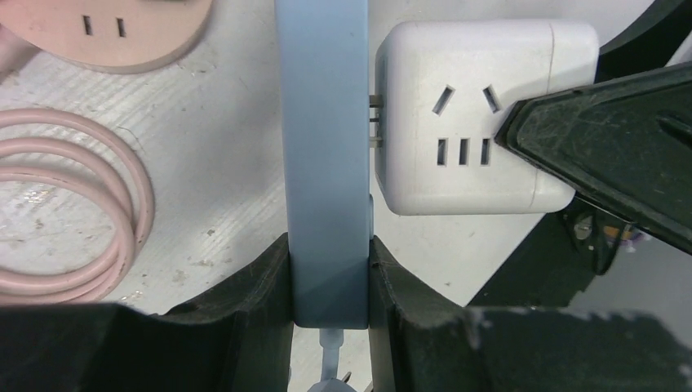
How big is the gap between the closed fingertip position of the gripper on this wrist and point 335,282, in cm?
3.4

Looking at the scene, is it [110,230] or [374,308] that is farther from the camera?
[110,230]

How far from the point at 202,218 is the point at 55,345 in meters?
0.198

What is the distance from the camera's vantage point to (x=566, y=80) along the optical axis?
9.5 centimetres

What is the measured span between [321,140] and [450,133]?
3.7 centimetres

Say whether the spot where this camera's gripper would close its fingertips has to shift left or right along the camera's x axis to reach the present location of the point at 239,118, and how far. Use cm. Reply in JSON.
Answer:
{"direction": "left", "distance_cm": 5.9}

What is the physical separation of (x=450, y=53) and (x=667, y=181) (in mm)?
67

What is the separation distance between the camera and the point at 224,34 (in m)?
0.204

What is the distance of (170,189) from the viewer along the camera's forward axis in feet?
0.684

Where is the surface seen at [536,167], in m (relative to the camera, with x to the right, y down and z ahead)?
(0.055, -0.009, 0.101)

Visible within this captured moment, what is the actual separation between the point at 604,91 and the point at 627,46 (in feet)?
0.291

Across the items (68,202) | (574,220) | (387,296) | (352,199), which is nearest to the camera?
(387,296)

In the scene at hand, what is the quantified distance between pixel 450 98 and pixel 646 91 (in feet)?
0.154

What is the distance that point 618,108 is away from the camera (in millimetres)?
88

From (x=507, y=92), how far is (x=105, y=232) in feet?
0.698

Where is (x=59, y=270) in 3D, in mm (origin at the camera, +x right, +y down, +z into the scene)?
(-157, 39, 192)

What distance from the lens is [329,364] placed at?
144 mm

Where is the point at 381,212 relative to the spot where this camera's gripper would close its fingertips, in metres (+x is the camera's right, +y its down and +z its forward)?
(0.034, -0.007, 0.126)

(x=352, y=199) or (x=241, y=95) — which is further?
(x=241, y=95)

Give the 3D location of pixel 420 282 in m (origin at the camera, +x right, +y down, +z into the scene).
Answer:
(0.020, 0.022, 0.094)

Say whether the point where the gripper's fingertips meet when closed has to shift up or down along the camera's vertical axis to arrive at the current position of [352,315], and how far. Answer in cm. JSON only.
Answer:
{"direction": "down", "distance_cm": 2.2}

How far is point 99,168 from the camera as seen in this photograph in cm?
18.6

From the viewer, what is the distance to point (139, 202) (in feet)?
0.662

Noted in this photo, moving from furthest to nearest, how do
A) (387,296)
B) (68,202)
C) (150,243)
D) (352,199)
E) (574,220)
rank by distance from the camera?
1. (574,220)
2. (150,243)
3. (68,202)
4. (352,199)
5. (387,296)

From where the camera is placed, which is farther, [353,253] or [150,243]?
[150,243]

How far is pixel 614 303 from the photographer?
1.515 feet

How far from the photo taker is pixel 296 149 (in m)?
0.106
